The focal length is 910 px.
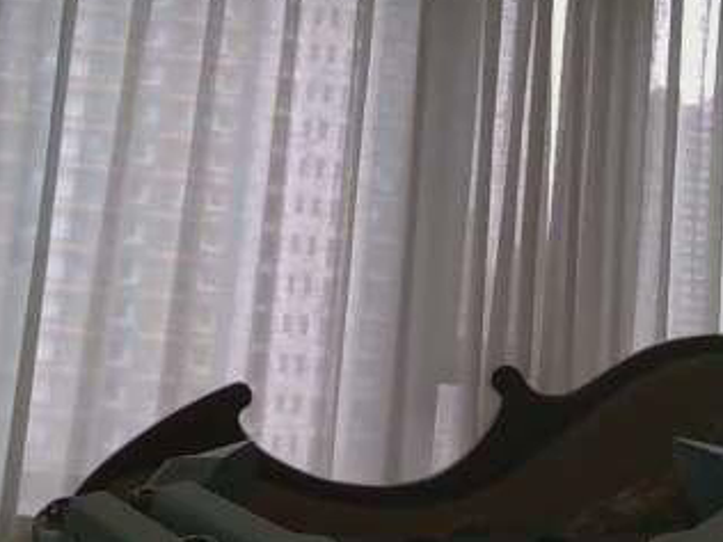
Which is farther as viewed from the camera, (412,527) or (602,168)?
(602,168)

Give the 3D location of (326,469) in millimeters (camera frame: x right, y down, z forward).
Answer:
(-91, 524, 2408)

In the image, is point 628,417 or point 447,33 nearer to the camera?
point 628,417

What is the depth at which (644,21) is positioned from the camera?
263.4 cm

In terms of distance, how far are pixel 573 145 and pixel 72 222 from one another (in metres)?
1.395

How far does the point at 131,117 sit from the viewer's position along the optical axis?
7.903ft

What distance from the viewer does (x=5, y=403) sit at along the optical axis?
2.334m

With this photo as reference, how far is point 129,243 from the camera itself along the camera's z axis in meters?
2.389

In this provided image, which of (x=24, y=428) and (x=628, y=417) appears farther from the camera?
(x=24, y=428)

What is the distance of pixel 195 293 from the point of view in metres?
2.403

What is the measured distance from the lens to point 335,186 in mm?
2467

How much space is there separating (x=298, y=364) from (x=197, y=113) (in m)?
0.723

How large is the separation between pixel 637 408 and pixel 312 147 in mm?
1117

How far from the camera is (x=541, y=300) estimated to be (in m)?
2.526

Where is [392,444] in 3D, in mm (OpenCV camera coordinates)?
(86, 468, 2450)

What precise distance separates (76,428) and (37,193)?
0.613m

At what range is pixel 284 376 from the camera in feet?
7.944

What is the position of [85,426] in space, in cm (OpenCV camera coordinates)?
(-69.9, 39.5, 235.1)

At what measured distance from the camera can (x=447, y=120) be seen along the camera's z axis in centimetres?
251.9

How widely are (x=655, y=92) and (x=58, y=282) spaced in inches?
69.39

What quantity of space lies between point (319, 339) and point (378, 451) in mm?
343
